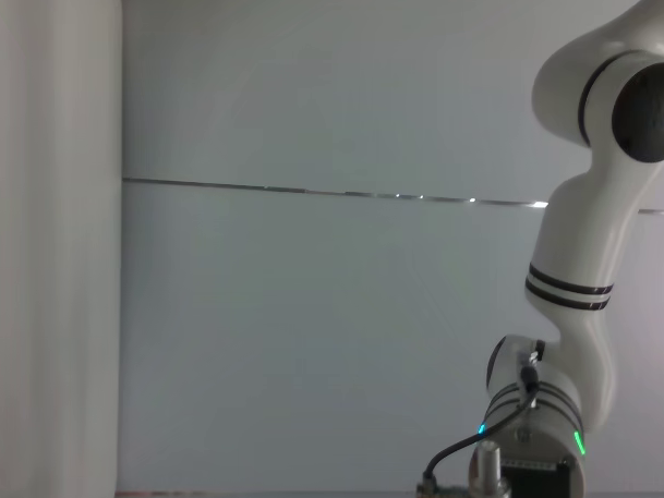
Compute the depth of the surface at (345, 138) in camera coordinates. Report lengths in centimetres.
Approx. 77.6 cm
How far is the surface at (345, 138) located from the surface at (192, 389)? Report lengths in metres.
Approx. 0.367 m
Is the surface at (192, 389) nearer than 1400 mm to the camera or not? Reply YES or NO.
YES
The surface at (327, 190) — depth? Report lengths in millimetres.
Approx. 791 mm
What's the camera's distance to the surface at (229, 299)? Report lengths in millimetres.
Approx. 815 mm
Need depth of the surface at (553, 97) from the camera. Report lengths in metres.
Approx. 0.508 m
